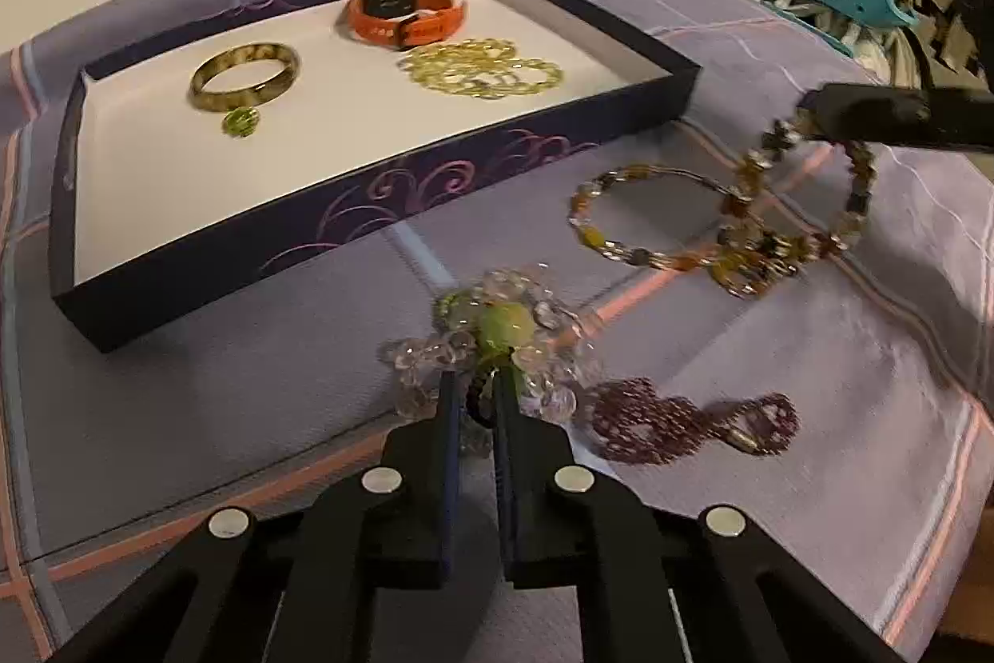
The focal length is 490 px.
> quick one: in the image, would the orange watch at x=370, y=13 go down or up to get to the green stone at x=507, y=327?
Down
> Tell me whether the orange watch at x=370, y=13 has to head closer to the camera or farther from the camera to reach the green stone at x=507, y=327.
Closer
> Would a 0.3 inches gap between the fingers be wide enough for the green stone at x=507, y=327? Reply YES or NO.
NO
